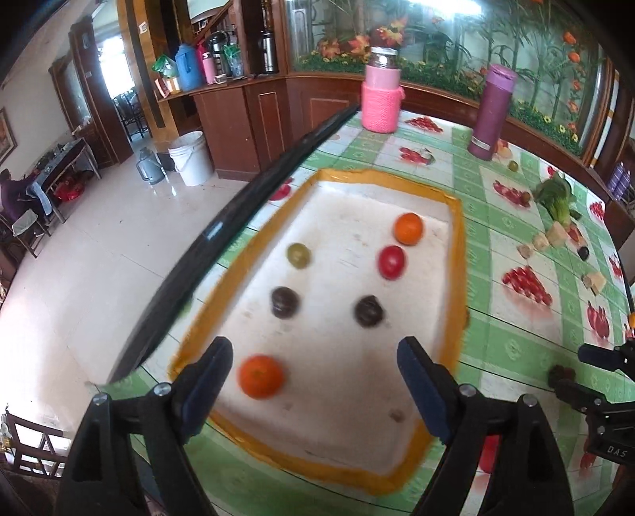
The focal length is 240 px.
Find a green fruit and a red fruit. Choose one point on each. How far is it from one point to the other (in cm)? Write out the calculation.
Green fruit: at (299, 255), depth ≈ 23.1 cm
Red fruit: at (391, 261), depth ≈ 21.7 cm
Gap in the image plane ≈ 8.6 cm
Depth gap = 23.1 - 21.7 = 1.4 cm
Straight-line distance = √(gap in the image plane² + depth gap²) = √(8.6² + 1.4²) = 8.7 cm
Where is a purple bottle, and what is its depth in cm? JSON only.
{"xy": [491, 113], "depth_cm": 30.0}
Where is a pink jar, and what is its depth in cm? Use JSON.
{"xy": [380, 99], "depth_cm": 36.5}
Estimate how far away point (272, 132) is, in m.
1.30
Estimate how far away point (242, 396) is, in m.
0.17
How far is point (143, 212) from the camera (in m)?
1.57
